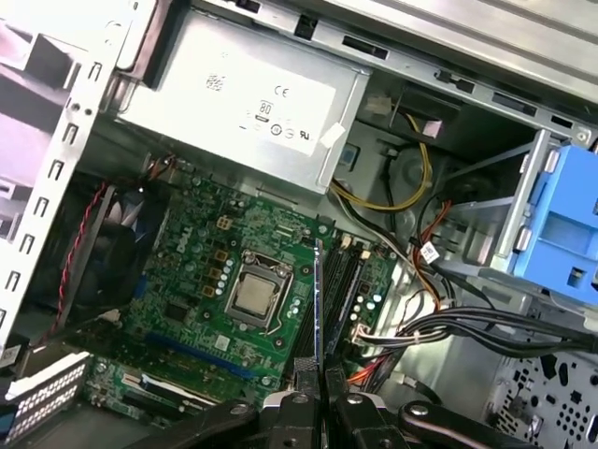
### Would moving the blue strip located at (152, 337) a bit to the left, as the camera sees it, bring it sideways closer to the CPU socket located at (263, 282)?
No

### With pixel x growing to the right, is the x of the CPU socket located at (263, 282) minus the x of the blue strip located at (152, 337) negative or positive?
Positive

